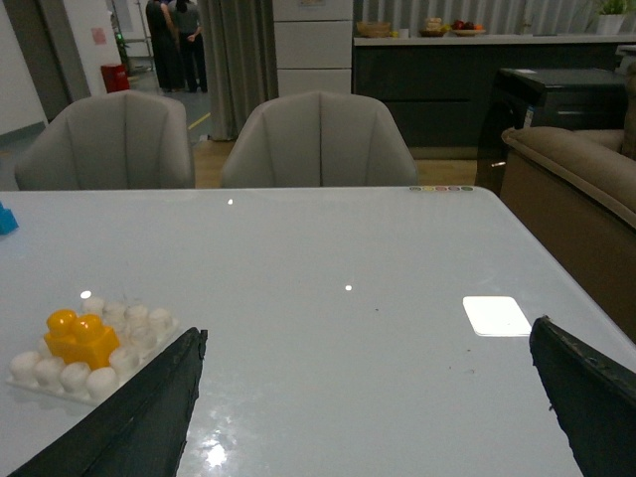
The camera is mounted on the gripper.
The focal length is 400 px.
Identify whether the block at (80, 339) is left or right of the gripper in the image.
To reach the block at (80, 339), the hand has to go left.
The block at (80, 339): how far above or below the gripper axis, as the wrist camera sees it? Give it in inches.
In the wrist view, the vertical jog that puts the tool tip in line with the block at (80, 339) is 8.5 inches down.
